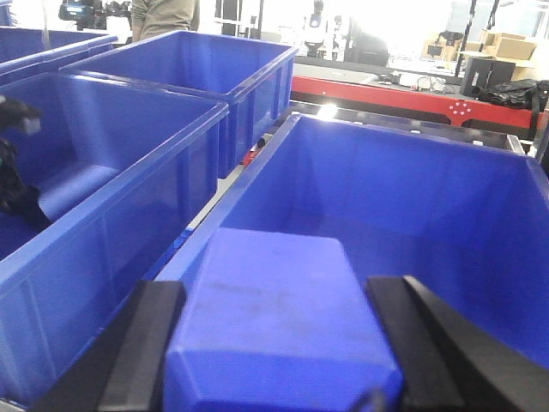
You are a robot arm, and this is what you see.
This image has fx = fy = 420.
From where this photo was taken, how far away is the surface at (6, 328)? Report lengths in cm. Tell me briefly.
I'd say 34 centimetres.
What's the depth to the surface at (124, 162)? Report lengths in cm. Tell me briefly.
The camera is 79 centimetres from the surface at (124, 162).
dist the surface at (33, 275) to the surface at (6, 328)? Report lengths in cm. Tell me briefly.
Approximately 4 centimetres.
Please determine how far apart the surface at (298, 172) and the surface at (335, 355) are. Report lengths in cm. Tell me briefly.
61 centimetres or so.
